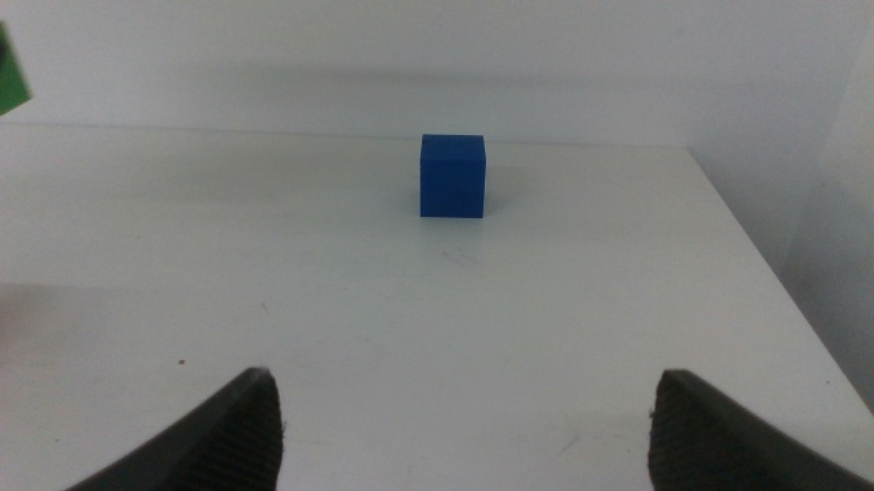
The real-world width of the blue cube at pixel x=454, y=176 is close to 50 millimetres.
